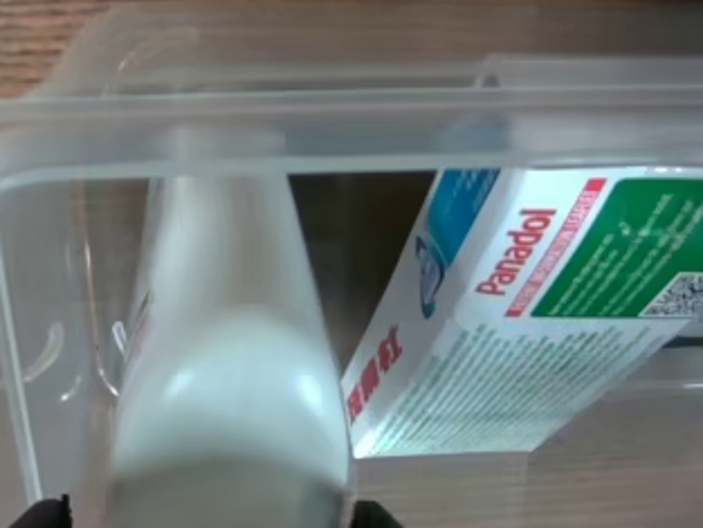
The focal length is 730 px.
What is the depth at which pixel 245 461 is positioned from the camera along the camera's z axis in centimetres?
8.1

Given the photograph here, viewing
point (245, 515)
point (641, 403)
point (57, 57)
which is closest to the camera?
point (245, 515)

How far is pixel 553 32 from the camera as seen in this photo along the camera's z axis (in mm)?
175

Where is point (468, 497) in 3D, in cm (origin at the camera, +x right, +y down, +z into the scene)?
(3.8, 7.9, 25.6)

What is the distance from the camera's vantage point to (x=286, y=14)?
159mm

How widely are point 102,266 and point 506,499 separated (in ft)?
0.529

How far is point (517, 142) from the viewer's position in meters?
0.100

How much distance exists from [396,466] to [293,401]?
16.5 centimetres

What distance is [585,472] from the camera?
0.851 ft

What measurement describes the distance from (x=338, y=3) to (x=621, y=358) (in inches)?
3.65

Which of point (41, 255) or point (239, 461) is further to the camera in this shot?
point (41, 255)

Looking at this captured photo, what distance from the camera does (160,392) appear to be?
81 mm

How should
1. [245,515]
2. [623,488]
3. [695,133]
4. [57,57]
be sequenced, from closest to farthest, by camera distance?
1. [245,515]
2. [695,133]
3. [57,57]
4. [623,488]

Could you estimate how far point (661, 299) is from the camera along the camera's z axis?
13.4 cm

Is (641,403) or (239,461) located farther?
(641,403)

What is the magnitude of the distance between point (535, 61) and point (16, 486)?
0.192 m

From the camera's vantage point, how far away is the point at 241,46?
0.527 feet

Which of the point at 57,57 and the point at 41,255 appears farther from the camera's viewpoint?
the point at 41,255

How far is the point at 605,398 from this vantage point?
0.786 ft

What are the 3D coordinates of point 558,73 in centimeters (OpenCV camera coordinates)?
(4.6, -4.4, 18.0)

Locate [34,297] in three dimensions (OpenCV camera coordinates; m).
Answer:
(-0.084, 0.009, 0.182)

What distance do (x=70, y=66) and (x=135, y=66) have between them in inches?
0.57

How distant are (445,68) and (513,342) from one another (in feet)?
0.222
